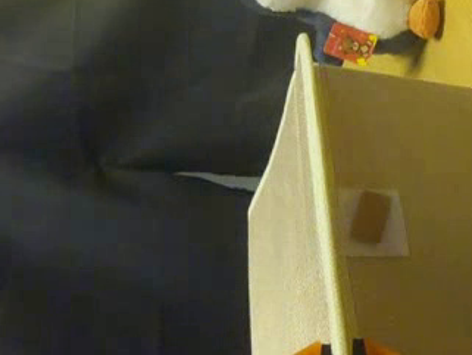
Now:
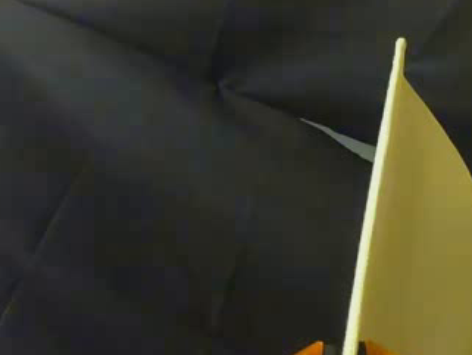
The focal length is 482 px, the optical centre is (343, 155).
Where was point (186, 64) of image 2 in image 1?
[66, 151]
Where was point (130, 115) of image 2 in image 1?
[30, 211]
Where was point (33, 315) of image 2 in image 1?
out of view
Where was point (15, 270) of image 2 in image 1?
out of view
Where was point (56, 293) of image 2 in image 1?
out of view
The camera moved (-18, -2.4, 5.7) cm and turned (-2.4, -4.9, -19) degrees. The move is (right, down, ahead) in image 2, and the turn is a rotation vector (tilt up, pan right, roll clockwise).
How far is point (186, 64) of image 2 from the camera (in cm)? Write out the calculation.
Same point in image 1: (66, 151)
Lens distortion: too large to triangulate
Depth ≈ 100.6 cm
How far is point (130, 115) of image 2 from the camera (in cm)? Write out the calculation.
Same point in image 1: (30, 211)
Lens distortion: too large to triangulate
Depth ≈ 86.1 cm
